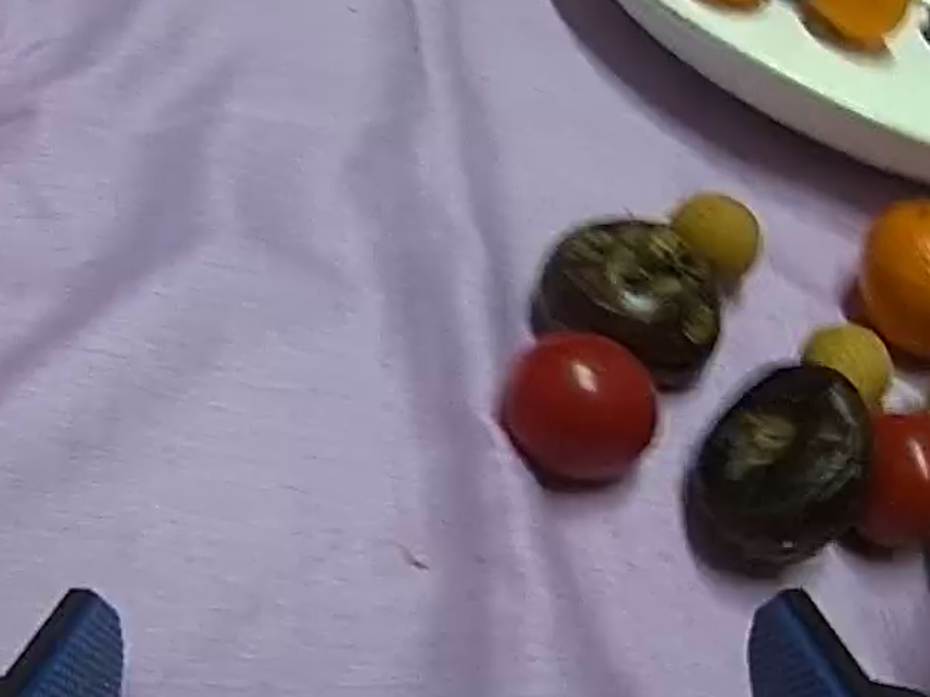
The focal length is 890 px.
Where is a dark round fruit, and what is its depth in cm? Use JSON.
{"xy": [628, 282], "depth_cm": 19.1}
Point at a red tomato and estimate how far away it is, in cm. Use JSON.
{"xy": [579, 399], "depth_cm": 16.9}
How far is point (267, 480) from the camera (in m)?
0.173
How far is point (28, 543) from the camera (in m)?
0.155
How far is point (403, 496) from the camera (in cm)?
17.4
